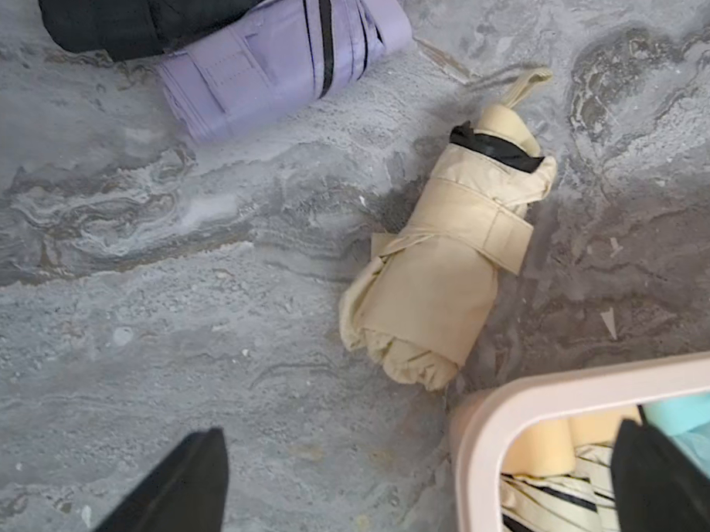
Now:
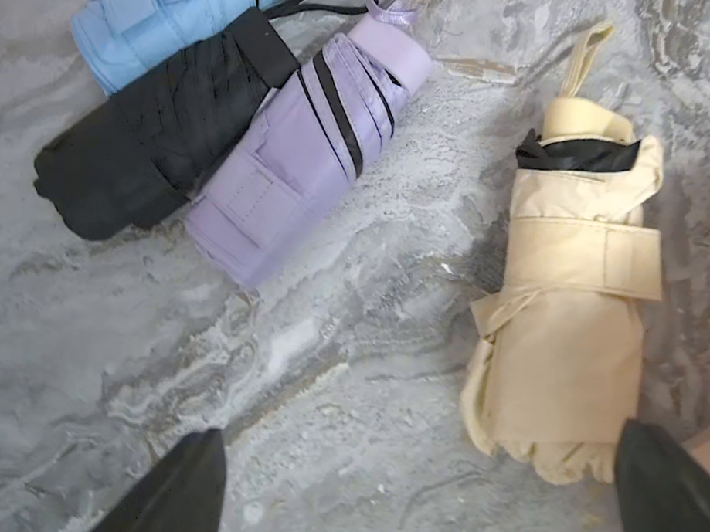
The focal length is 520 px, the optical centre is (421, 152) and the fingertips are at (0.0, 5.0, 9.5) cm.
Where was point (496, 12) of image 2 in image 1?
[471, 25]
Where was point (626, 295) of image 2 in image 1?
[495, 261]
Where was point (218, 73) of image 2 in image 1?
out of view
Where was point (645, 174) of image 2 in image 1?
[539, 183]
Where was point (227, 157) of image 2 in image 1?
[214, 33]
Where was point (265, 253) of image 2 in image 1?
[226, 120]
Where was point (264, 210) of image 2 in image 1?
[239, 85]
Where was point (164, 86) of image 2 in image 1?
out of view
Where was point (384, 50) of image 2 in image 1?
[379, 9]
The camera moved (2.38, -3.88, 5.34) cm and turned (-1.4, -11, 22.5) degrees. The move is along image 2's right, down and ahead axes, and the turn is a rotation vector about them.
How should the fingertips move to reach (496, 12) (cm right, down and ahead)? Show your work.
In image 1: (471, 25)
Lens distortion: small
With the camera's turn undone = (471, 25) rotated by (1.4, 11, -22.5) degrees = (515, -22)
Shift in y = -22 - 12 = -34 px
Pixels from centre = -22 - 152 = -174 px
Depth = (focal length * move down - pixels from centre * move ahead) / shift = (520 * (-3.88) - (-174) * 5.34) / (-34) = (-2017.6 - (-929.16)) / (-34) = -1088.44 / (-34) = 32.0 cm
Right of the camera ≈ 4.6 cm
Down from the camera ≈ -8.1 cm
From the fingertips = (right, down, depth) - fingertips = (4.6, -8.1, 32.0) - (0.0, 5.0, 9.5) = (4.6, -13.1, 22.5) cm
Would the fingertips close on that exact spot? no
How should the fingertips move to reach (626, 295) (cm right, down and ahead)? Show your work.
In image 1: (495, 261)
Lens distortion: small
With the camera's turn undone = (495, 261) rotated by (1.4, 11, -22.5) degrees = (634, 195)
Shift in y = 195 - 295 = -100 px
Pixels from centre = 195 - 152 = 43 px
Depth = (focal length * move down - pixels from centre * move ahead) / shift = (520 * (-3.88) - 43 * 5.34) / (-100) = (-2017.6 - 229.62) / (-100) = -2247.22 / (-100) = 22.5 cm
Right of the camera ≈ 8.9 cm
Down from the camera ≈ 5.8 cm
From the fingertips = (right, down, depth) - fingertips = (8.9, 5.8, 22.5) - (0.0, 5.0, 9.5) = (8.9, 0.8, 13.0) cm
Would the fingertips close on that exact spot? no
